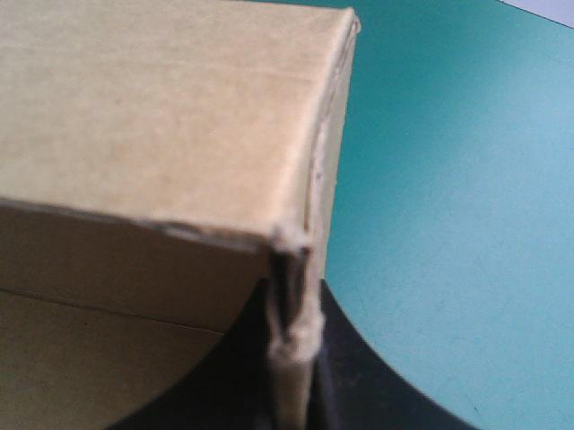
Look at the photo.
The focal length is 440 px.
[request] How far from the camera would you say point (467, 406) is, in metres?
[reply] 0.224 m
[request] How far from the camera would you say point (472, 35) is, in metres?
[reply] 0.390 m
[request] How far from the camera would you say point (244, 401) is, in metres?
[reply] 0.066 m
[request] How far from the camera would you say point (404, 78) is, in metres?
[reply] 0.360 m
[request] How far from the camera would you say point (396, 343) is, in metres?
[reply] 0.242 m
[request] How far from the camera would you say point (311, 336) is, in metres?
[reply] 0.090 m
